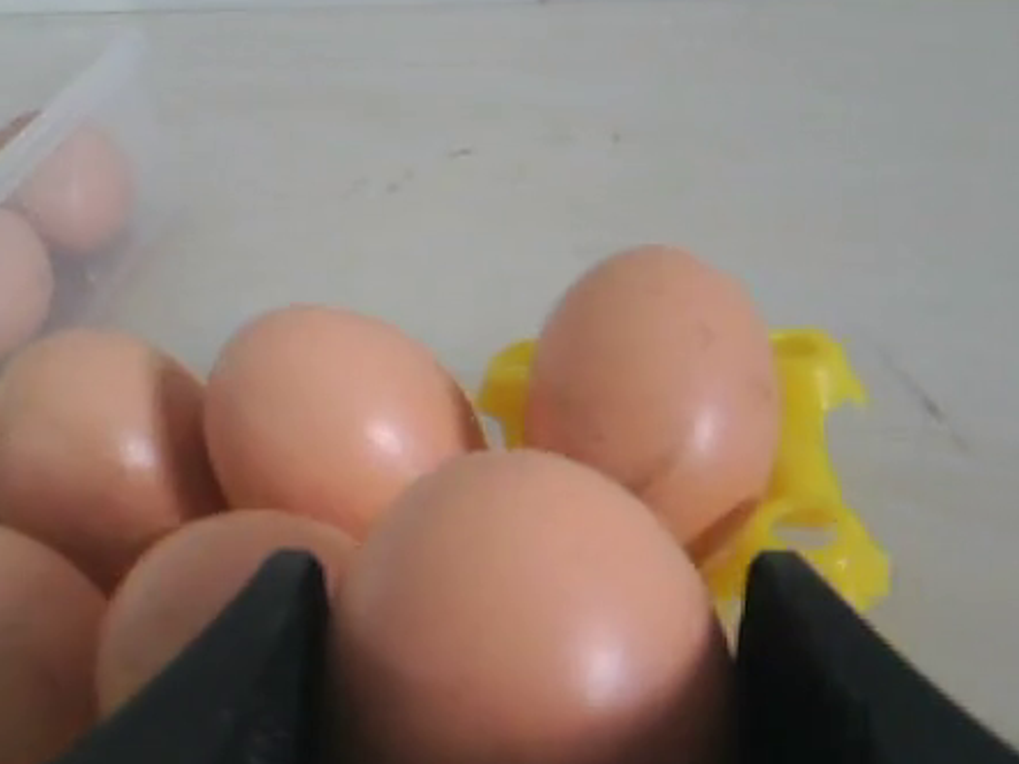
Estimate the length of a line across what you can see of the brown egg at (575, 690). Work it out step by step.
Actual span: about 3.7 cm
Edge pixels: (330, 690), (732, 690)
Span in the image = 732 - 330 = 402 px
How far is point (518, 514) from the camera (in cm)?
10.1
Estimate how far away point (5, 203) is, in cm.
29.9
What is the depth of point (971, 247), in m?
0.286
